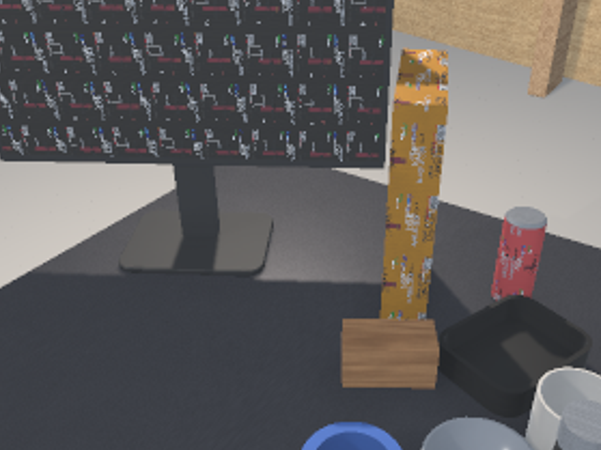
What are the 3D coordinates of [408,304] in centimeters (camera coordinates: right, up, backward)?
(13.3, -9.8, -81.8)

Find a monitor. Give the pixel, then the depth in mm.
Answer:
[179, 41], 882 mm

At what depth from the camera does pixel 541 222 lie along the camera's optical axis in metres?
0.83

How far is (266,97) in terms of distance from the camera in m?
0.91

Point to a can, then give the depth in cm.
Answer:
(520,252), 85.0 cm

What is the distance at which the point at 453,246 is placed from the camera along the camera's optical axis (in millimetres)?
1033

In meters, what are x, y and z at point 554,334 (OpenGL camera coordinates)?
(0.322, -0.138, -0.835)

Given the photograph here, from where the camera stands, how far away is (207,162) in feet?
3.19

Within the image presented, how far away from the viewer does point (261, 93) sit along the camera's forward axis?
910 millimetres

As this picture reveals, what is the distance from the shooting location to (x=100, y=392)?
2.573 ft

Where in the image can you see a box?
(414, 181)

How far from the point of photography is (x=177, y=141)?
3.142ft

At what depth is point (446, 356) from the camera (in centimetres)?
77.9
